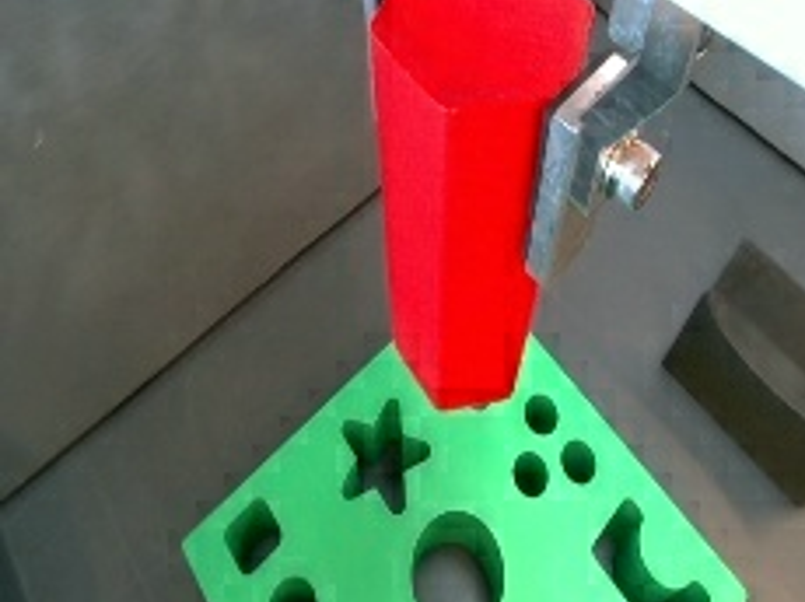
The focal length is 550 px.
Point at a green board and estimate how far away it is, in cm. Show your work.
Location: (561, 558)
Opposite edges: (194, 532), (694, 532)
Apparent size = 694 - 194 = 500 px
Real size ≈ 29.3 cm
Depth = focal length * real size / apparent size = 550 * 29.3 / 500 = 32.2 cm
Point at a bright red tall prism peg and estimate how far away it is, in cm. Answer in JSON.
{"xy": [456, 180], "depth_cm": 12.1}
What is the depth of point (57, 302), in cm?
36.3
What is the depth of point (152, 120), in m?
0.383
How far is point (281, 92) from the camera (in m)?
0.429
